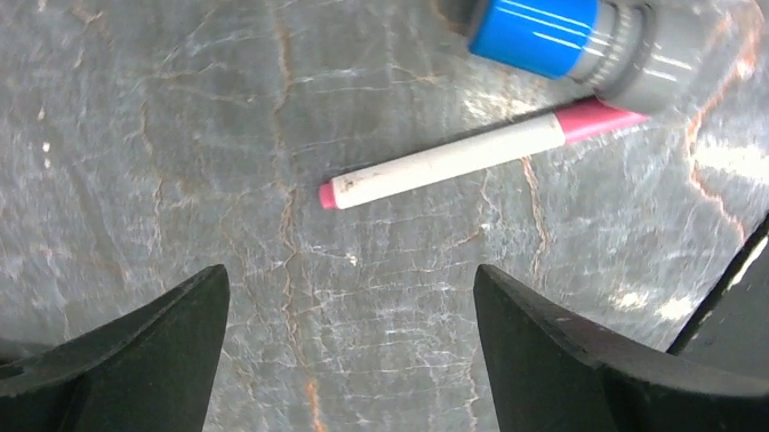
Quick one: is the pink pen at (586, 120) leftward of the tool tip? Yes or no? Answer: No
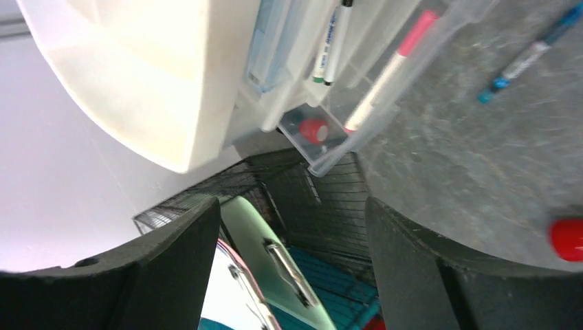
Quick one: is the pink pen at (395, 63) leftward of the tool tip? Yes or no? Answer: No
